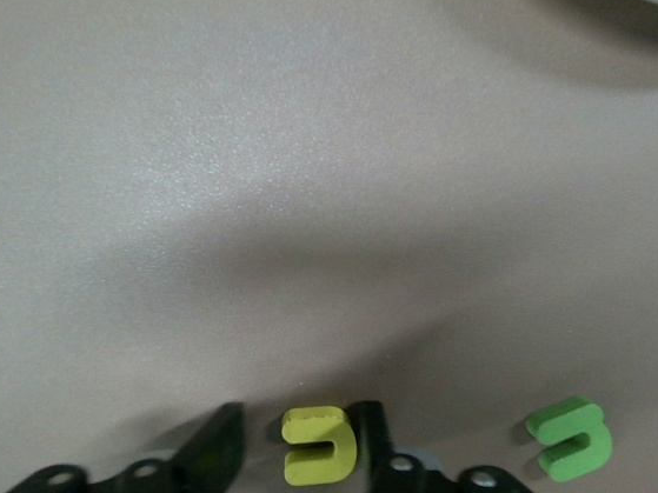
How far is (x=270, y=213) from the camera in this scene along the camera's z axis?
14.9cm

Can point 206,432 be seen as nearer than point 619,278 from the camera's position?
Yes

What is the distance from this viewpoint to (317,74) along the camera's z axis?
5.79 inches

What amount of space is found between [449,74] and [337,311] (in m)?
0.086

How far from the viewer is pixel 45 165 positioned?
143 mm

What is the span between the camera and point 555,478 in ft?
0.511

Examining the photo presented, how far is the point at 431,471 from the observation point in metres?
0.119

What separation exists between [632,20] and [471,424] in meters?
0.146

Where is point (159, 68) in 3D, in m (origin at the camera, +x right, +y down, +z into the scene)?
(-0.054, -0.056, 0.144)

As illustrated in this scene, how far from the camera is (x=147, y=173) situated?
0.478 feet

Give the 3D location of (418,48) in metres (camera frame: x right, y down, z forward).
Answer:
(0.029, -0.064, 0.148)

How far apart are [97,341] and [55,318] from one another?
15 mm

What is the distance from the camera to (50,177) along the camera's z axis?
0.472 ft

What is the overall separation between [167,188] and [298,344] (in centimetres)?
6.6

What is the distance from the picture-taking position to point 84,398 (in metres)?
0.149

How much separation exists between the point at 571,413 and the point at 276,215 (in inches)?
4.76

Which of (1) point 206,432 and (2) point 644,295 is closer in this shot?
(1) point 206,432

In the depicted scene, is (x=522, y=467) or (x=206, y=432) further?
(x=522, y=467)

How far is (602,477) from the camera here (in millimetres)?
165

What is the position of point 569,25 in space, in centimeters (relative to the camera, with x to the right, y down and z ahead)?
(7.9, -7.3, 15.1)
